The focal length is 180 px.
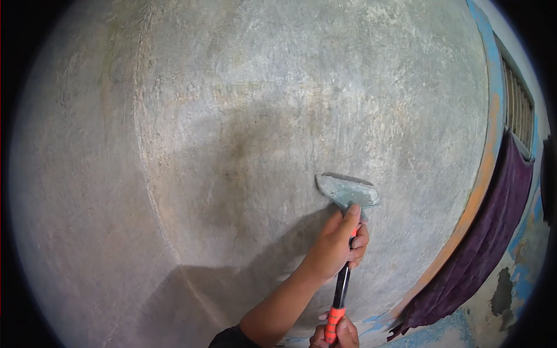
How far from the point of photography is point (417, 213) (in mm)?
287

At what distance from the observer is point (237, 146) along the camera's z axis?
0.255 metres

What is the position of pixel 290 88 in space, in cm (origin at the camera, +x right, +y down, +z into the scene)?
(1.0, -12.4, 21.6)

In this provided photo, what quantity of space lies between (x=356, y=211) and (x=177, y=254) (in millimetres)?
431

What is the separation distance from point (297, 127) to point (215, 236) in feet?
0.862

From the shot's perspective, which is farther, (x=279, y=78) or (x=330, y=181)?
(x=330, y=181)

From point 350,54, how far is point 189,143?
27.7cm

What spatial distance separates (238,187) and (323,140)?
5.98 inches

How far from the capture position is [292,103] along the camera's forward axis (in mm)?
224

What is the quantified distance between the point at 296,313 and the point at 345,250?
0.156 meters

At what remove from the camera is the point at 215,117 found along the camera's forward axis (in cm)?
23.8

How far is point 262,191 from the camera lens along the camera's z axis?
28.4 centimetres

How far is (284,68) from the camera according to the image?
0.671 ft

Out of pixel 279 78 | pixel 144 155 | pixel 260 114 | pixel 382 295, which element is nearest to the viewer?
pixel 279 78

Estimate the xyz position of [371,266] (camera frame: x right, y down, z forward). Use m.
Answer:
(0.212, 0.206, 0.353)

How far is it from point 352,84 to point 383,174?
14.9 centimetres

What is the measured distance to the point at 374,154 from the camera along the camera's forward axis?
0.246 metres

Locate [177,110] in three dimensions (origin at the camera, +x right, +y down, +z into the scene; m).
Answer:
(-0.169, -0.112, 0.233)

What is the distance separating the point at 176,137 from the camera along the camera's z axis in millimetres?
253

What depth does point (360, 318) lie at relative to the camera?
0.501 m

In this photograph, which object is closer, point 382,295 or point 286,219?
point 286,219

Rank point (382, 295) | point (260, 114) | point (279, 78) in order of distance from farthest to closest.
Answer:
point (382, 295) > point (260, 114) > point (279, 78)
